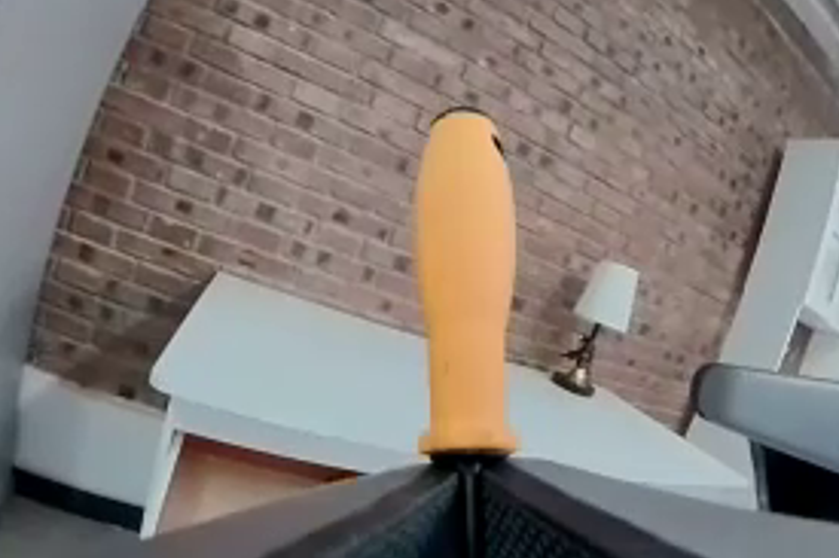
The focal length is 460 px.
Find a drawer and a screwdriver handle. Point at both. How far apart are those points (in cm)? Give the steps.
Drawer: pixel (239, 483), depth ≈ 65.3 cm
Screwdriver handle: pixel (462, 285), depth ≈ 10.8 cm
Offset in the image plane ≈ 52.6 cm
Depth offset = 65.3 - 10.8 = 54.5 cm
Distance = √(offset in the image plane² + depth offset²) = √(52.6² + 54.5²) = 75.7 cm
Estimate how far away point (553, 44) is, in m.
1.276
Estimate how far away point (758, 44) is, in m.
1.644
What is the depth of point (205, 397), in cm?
48.4
